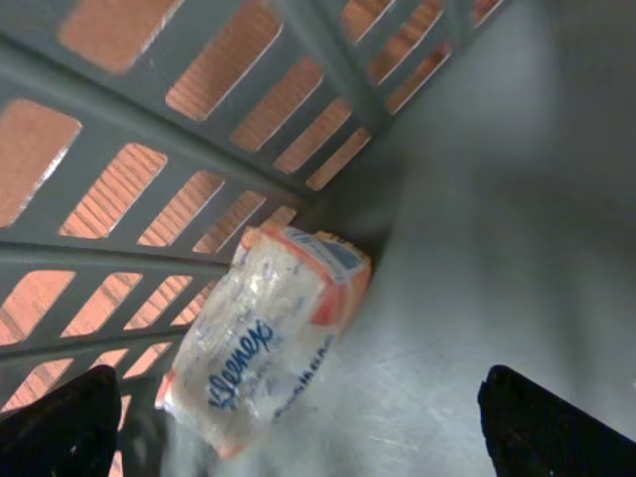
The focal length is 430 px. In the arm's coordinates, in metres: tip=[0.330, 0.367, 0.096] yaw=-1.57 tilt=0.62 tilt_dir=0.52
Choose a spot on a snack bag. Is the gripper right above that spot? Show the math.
Snack bag: pixel (282, 304)
Where the gripper would land: (302, 383)
Error right in the picture: about -0.003 m
Error up in the picture: about 0.019 m
Picture right, in the arm's axes = (cos(yaw), sin(yaw)) = (cos(-1.57), sin(-1.57)) = (0.001, -1.000)
Picture up, in the arm's axes = (-sin(yaw), cos(yaw)) = (1.000, 0.001)
Move = error right * picture right + error up * picture up = -0.003 * (0.001, -1.000) + 0.019 * (1.000, 0.001) = (0.019, 0.003) m
New position = tip + move = (0.330, 0.367) + (0.019, 0.003) = (0.349, 0.370) m
Distance to move = sqrt(0.019^2 + 0.003^2) = 0.019 m
Lined up (within 0.02 m)? 0.019 < 0.02, so yes
